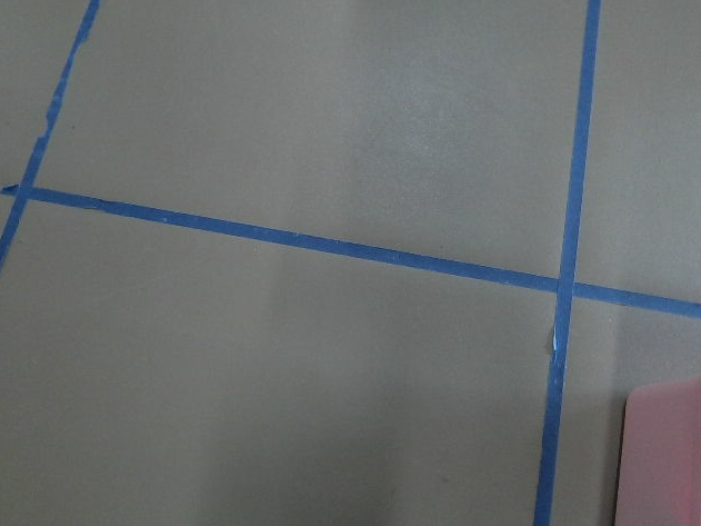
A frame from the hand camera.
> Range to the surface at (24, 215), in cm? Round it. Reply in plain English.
Looking through the camera, the surface at (24, 215) is about 38 centimeters away.
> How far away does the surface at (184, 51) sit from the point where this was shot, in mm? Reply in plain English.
The distance between the lens and the surface at (184, 51) is 406 millimeters.
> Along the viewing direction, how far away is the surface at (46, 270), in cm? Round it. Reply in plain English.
The camera sees the surface at (46, 270) at a depth of 37 centimeters.
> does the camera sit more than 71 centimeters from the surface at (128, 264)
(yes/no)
no
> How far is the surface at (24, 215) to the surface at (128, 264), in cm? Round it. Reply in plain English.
A straight line from the surface at (24, 215) to the surface at (128, 264) would be 9 centimeters long.
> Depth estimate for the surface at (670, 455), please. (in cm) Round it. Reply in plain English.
The estimated depth of the surface at (670, 455) from the camera is 26 centimeters.
